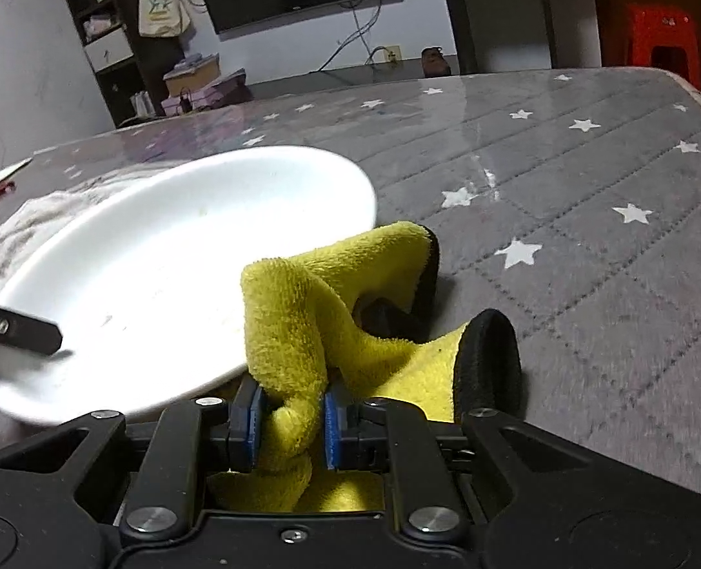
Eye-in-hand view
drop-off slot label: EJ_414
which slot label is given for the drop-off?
The drop-off slot label is EJ_414.
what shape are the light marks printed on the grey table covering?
They are five-pointed stars.
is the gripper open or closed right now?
Mostly closed, pinching something
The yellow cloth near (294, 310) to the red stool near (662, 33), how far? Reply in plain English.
Taking depth into account, the yellow cloth near (294, 310) and the red stool near (662, 33) are 2.005 metres apart.
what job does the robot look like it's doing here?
Wiping or drying a dish
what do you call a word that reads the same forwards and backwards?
It's called a palindrome.
